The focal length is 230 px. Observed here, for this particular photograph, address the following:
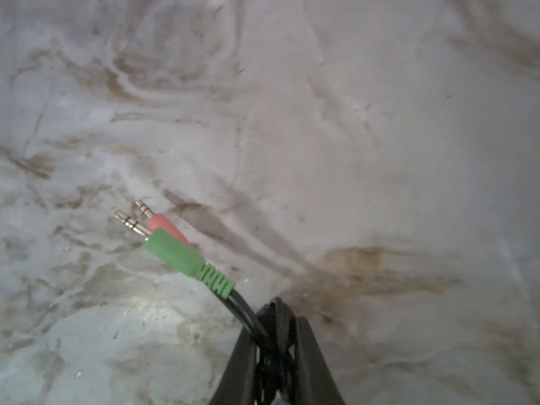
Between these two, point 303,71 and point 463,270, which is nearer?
point 463,270

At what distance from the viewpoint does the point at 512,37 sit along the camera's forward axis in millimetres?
98

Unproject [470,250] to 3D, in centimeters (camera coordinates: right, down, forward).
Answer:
(8.4, 1.9, 9.3)

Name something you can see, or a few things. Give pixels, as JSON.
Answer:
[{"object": "black cord", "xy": [242, 306]}, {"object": "green plug", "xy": [174, 255]}, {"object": "pink plug", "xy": [164, 223]}]

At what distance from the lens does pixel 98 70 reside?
0.134m

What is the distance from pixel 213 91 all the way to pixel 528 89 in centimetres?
14.4

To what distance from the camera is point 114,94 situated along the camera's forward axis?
5.14 inches

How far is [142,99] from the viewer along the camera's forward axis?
0.416 feet

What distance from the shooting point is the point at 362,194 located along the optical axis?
0.335 feet

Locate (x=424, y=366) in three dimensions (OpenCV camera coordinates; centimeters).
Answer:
(6.3, 6.3, 9.2)

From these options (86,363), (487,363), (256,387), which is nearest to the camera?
(256,387)

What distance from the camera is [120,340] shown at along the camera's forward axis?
0.115 m

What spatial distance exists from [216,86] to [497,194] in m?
0.138

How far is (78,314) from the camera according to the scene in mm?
120

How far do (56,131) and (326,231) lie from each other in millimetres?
161

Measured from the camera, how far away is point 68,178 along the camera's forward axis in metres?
0.130

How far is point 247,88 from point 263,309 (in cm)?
10.1

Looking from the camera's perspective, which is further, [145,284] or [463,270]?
[145,284]
